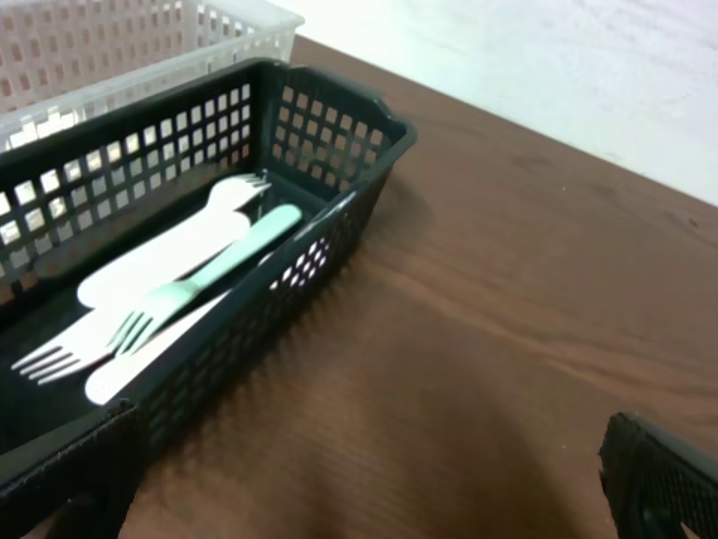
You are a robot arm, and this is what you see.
(1) What horizontal-and-vertical displacement aligns the gripper with the black container at pixel (271,119), in cm? A rough figure will do. Count left and up as positive.
Solution: [7, 2]
(2) does the tool need to go right to center on the fork at pixel (168,298)
(yes/no)
Solution: No.
(3) Tell me whether the jaws would still fall short of the black container at pixel (271,119) once pushed 60cm along their axis. (yes/no)
Solution: No.
